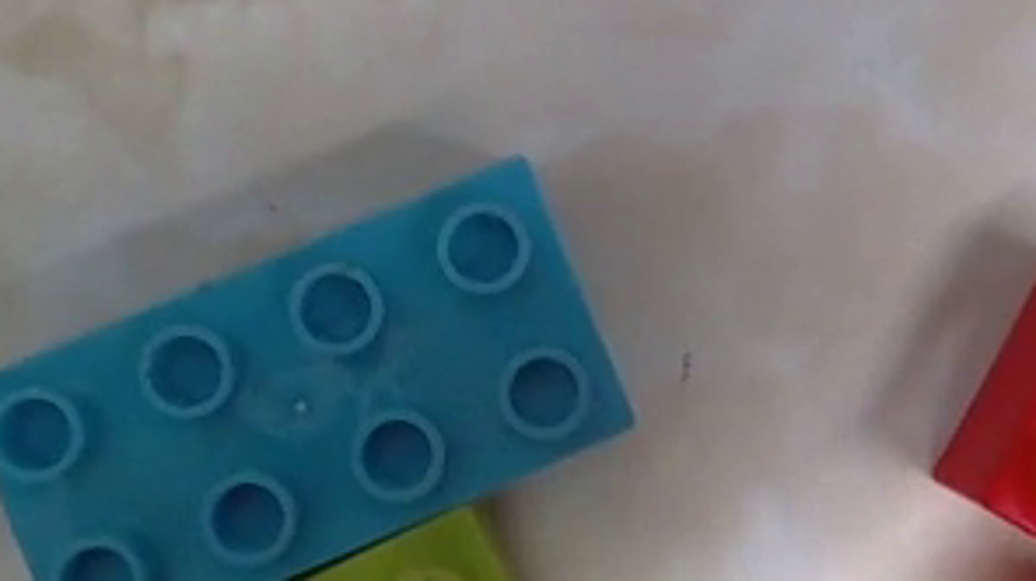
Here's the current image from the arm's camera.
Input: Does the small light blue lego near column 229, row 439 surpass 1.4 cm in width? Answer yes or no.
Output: Yes.
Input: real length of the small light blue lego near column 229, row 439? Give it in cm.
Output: I'd put the small light blue lego near column 229, row 439 at 6.2 cm.
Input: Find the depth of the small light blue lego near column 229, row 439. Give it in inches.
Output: Looks like 5.5 in.
